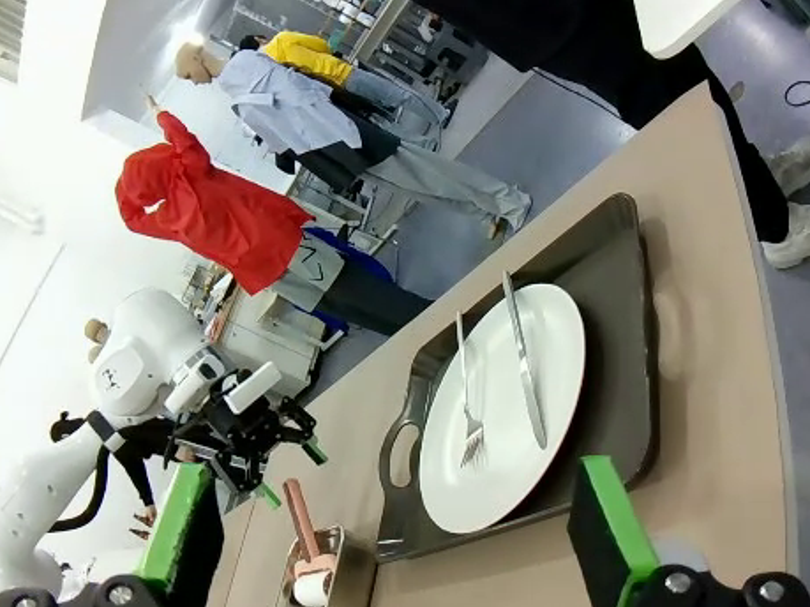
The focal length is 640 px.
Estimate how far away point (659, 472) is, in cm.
42.0
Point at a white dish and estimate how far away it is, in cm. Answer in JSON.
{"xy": [468, 500], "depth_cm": 57.9}
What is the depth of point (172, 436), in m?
0.810
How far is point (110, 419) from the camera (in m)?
0.799
